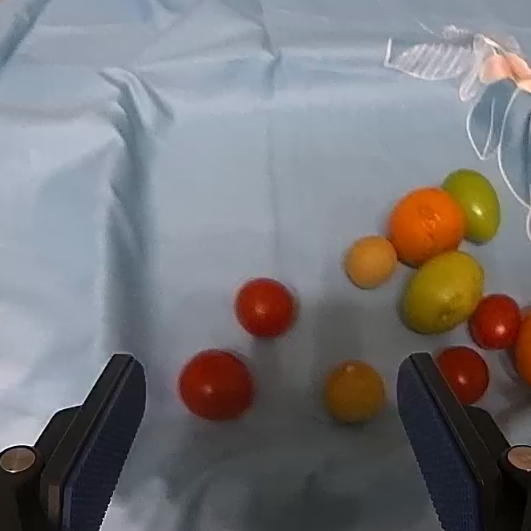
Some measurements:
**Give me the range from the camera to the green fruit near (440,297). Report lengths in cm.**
21.8 cm

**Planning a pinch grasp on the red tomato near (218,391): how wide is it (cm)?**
3.1 cm

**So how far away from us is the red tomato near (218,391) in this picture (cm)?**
19.4 cm

